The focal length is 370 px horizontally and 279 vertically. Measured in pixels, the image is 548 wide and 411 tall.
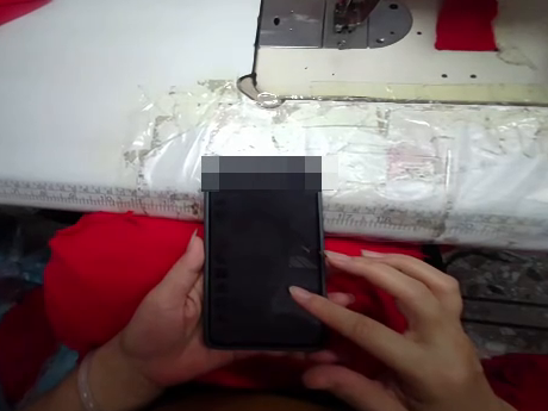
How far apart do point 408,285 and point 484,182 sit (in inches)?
4.56

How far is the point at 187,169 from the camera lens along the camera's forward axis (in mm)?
269

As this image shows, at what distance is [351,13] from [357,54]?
0.141 feet

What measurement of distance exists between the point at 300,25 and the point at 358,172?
0.164 m

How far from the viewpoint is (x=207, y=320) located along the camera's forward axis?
0.251 metres

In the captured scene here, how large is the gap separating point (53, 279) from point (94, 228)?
6.0cm

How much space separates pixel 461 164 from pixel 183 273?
21.1 centimetres

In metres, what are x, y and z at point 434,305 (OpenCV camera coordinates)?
(0.080, 0.068, 0.227)

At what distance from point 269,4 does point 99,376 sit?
0.394m

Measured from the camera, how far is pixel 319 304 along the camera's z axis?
24.2 centimetres

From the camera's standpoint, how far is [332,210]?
0.917 feet

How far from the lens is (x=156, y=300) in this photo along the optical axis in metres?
0.233

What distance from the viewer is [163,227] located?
0.270 m

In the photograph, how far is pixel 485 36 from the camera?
29.6cm

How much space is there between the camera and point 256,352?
10.76 inches

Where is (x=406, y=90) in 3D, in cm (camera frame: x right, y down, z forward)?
(9.4, -11.2, 29.0)

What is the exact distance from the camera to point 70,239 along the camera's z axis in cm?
25.7

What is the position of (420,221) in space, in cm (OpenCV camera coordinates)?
(9.6, 1.3, 28.8)
